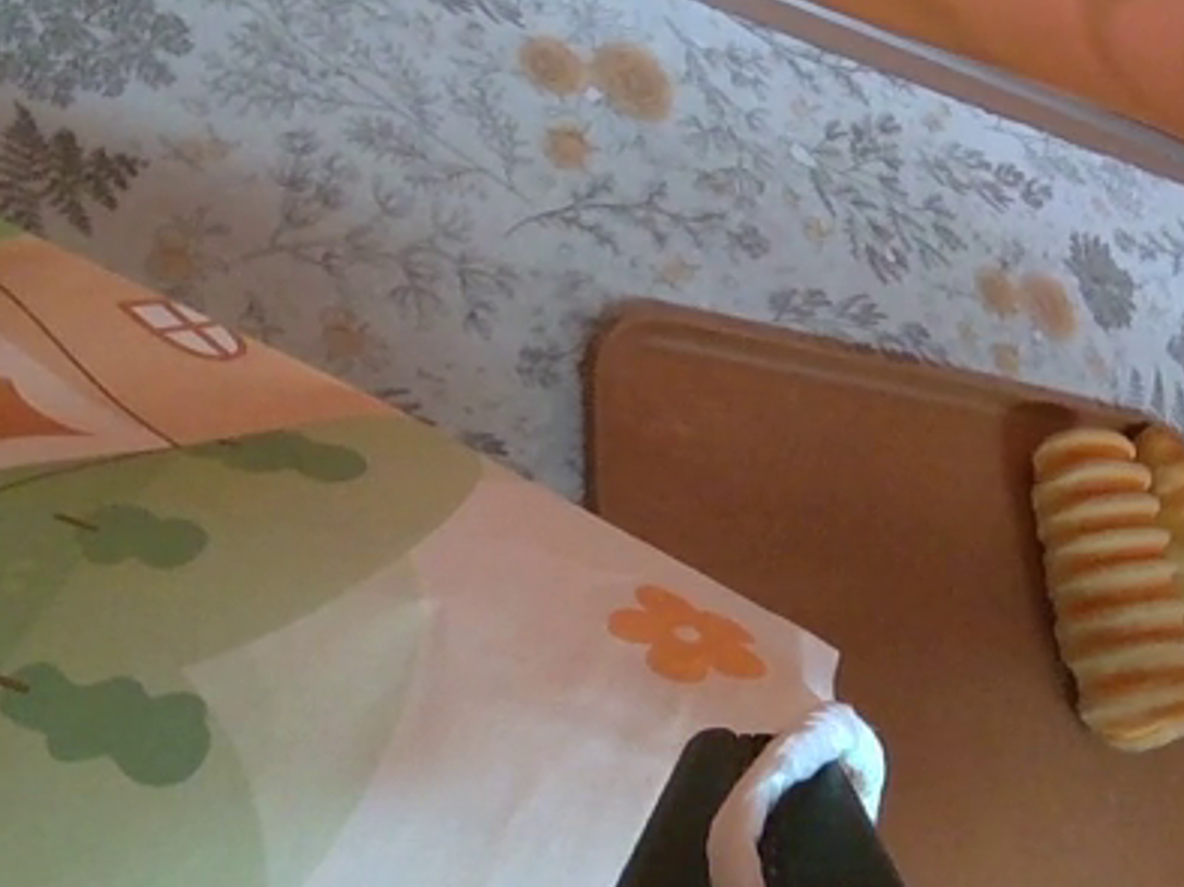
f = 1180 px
1. Which way must the camera pan, right or left, for the brown tray at x=845, y=482 to arrive at the middle of the frame?
right
2. To move the croissant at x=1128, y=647 closer to the middle of the picture, which way would it have to go, left or right?
left
3. To get the croissant out of the picture by the shortest sideways route, do I slide it right or left?
right
